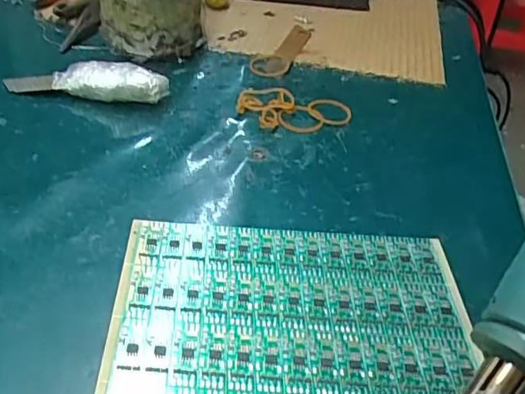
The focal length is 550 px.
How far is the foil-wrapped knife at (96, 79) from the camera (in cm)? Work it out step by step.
Edge pixels: (2, 79), (169, 86)
Real size parallel to the image plane ≈ 12.0 cm
Apparent size = sqrt((169 - 2)^2 + (86 - 79)^2) = 167 px
Distance from the camera = focal length * real size / apparent size = 550 * 12.0 / 167 = 39.5 cm
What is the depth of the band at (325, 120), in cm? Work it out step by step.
Edge pixels: (305, 107), (352, 116)
Real size parallel to the image plane ≈ 3.4 cm
Apparent size = sqrt((352 - 305)^2 + (116 - 107)^2) = 48 px
Distance from the camera = focal length * real size / apparent size = 550 * 3.4 / 48 = 39.0 cm
